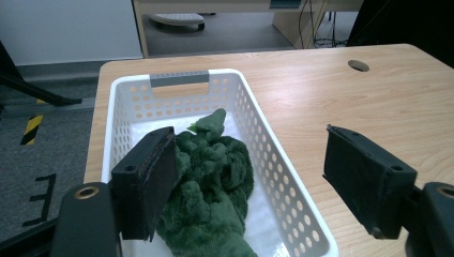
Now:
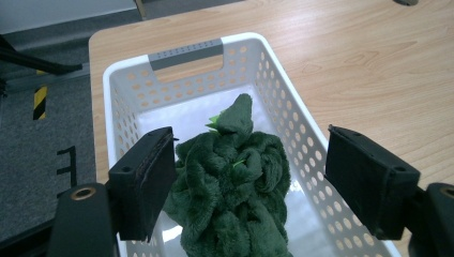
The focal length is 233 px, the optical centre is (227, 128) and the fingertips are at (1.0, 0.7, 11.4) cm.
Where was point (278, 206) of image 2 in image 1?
[241, 203]
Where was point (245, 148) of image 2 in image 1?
[215, 142]
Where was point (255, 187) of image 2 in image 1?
[221, 180]
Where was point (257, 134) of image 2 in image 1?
[227, 137]
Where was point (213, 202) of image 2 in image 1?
[183, 171]
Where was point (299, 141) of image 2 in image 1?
[266, 159]
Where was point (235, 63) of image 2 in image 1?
[217, 91]
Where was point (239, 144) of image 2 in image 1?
[211, 138]
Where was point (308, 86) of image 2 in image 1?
[278, 118]
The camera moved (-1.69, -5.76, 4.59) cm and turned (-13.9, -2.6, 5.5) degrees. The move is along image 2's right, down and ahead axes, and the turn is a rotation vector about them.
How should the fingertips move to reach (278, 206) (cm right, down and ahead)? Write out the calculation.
Match in image 1: (241, 203)
Lens distortion: small
Corrected for the turn = (241, 203) rotated by (13.9, 2.6, -5.5) degrees = (255, 142)
Shift in y = 142 − 206 = -64 px
Pixels from centre = 142 − 128 = 14 px
Depth = (focal length × move down − pixels from centre × move ahead) / shift = (233 × (-5.76) − 14 × 4.59) / (-64) = (-1342.08 − 64.26) / (-64) = -1406.34 / (-64) = 22.0 cm
Right of the camera = (x − centre x) × depth / focal length = (278 − 227) × 22.0 / 233 = 4.8 cm
Down from the camera = (y − centre y) × depth / focal length = (206 − 128) × 22.0 / 233 = 7.4 cm
From the fingertips = (right, down, depth) − fingertips = (4.8, 7.4, 22.0) − (1.0, 0.7, 11.4) = (3.8, 6.7, 10.6) cm
Between the fingers? no
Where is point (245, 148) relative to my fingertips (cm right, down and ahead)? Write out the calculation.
Match in image 1: (215, 142)
Lens distortion: small
Corrected for the turn = (215, 142) rotated by (13.9, 2.6, -5.5) degrees = (224, 86)
Shift in y = 86 − 148 = -62 px
Pixels from centre = 86 − 128 = -42 px
Depth = (focal length × move down − pixels from centre × move ahead) / shift = (233 × (-5.76) − (-42) × 4.59) / (-62) = (-1342.08 − (-192.78)) / (-62) = -1149.3 / (-62) = 18.5 cm
Right of the camera = (x − centre x) × depth / focal length = (245 − 227) × 18.5 / 233 = 1.4 cm
Down from the camera = (y − centre y) × depth / focal length = (148 − 128) × 18.5 / 233 = 1.6 cm
From the fingertips = (right, down, depth) − fingertips = (1.4, 1.6, 18.5) − (1.0, 0.7, 11.4) = (0.4, 0.9, 7.1) cm
Between the fingers? no
